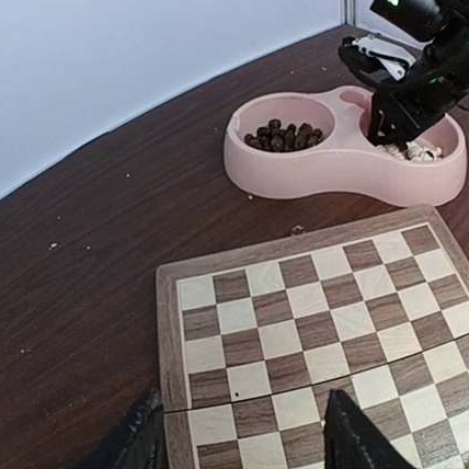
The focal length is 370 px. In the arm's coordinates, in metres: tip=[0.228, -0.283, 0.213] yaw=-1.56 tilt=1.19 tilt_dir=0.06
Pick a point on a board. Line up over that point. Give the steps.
Board: pixel (374, 309)
Going straight down, the gripper lands at: (277, 467)
Error right in the image ≈ 0.086 m
Error up in the image ≈ 0.117 m
Image right, in the arm's axes = (cos(yaw), sin(yaw)) = (cos(-1.56), sin(-1.56)) = (0.011, -1.000)
Image up, in the arm's axes = (-sin(yaw), cos(yaw)) = (1.000, 0.011)
Move = error right × image right + error up × image up = 0.086 × (0.011, -1.000) + 0.117 × (1.000, 0.011) = (0.118, -0.085) m
Target = tip + move = (0.228, -0.283) + (0.118, -0.085) = (0.346, -0.368) m
Distance to move = √(0.118² + (-0.085)²) = 0.145 m
Lined up before moving (within 0.02 m)? 0.145 ≥ 0.02, so no
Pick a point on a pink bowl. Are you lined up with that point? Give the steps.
Pink bowl: pixel (344, 162)
Going straight down, the gripper lands at: (277, 467)
Error right in the image ≈ 0.090 m
Error up in the image ≈ 0.286 m
Image right, in the arm's axes = (cos(yaw), sin(yaw)) = (cos(-1.56), sin(-1.56)) = (0.011, -1.000)
Image up, in the arm's axes = (-sin(yaw), cos(yaw)) = (1.000, 0.011)
Move = error right × image right + error up × image up = 0.090 × (0.011, -1.000) + 0.286 × (1.000, 0.011) = (0.287, -0.087) m
Target = tip + move = (0.228, -0.283) + (0.287, -0.087) = (0.515, -0.370) m
Distance to move = √(0.287² + (-0.087)²) = 0.300 m
Lined up (within 0.02 m)? 0.300 ≥ 0.02, so no
